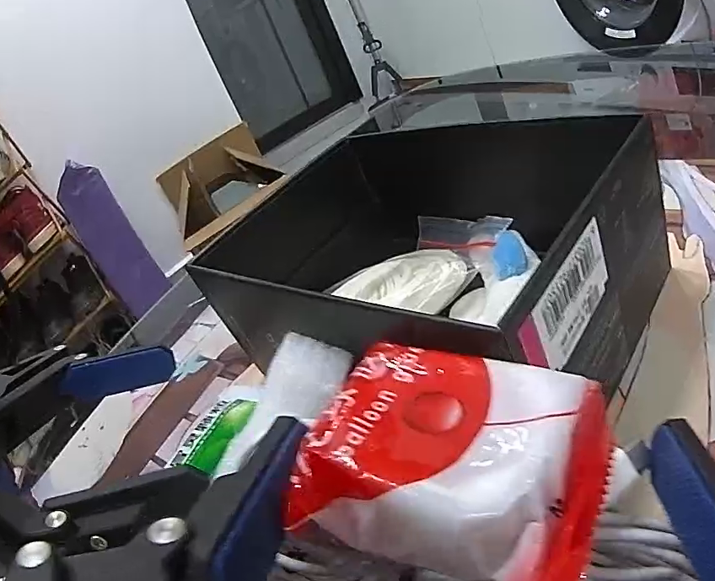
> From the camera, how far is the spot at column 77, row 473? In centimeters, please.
28.9 cm
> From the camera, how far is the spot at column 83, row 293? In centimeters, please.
129.1 cm
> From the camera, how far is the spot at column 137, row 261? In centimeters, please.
129.6 cm
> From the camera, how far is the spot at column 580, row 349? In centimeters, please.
13.7 cm
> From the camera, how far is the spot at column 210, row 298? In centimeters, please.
24.2 cm
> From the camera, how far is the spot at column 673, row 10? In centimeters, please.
93.2 cm
